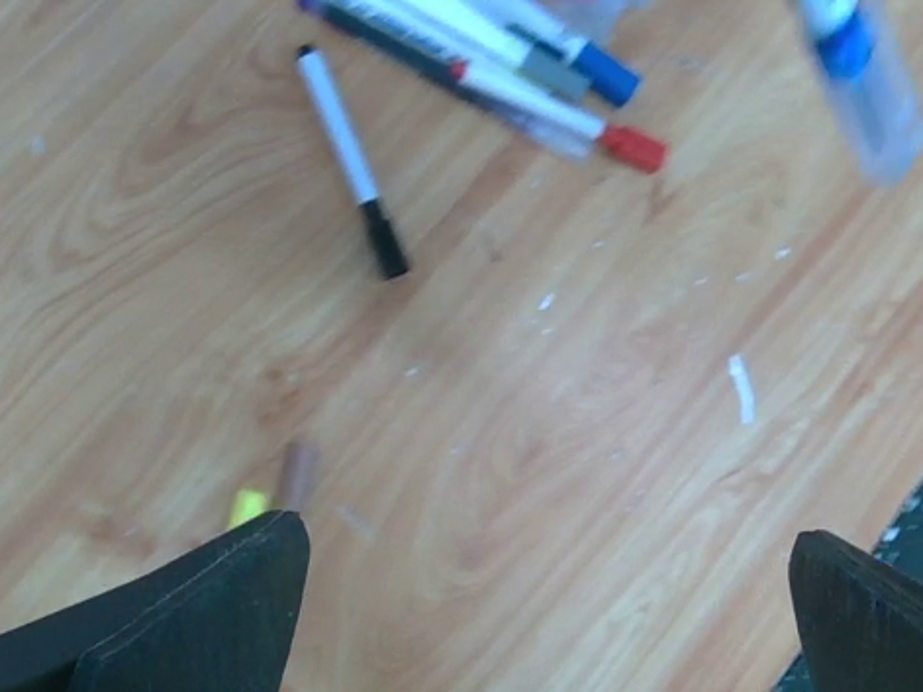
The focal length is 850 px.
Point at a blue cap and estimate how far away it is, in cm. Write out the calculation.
Pixel: (614, 81)
Edge pixels: (576, 56), (632, 95)
Span in pixels = √((632 − 576)² + (95 − 56)²) = 68 px
Actual span ≈ 3.1 cm
Distance from the camera = focal length × actual span / span in pixels = 850 × 3.1 / 68 = 38.8 cm
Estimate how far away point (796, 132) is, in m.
0.425
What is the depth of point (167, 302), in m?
0.350
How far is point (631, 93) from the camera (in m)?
0.390
